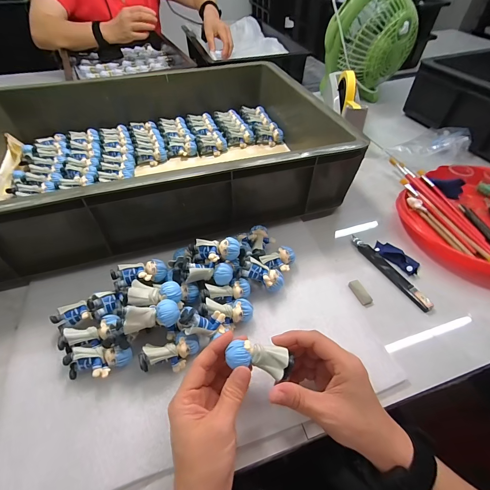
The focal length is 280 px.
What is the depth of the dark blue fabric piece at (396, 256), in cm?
40.6
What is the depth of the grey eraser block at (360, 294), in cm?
37.3
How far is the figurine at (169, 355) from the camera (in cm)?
30.3
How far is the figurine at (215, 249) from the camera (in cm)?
35.3
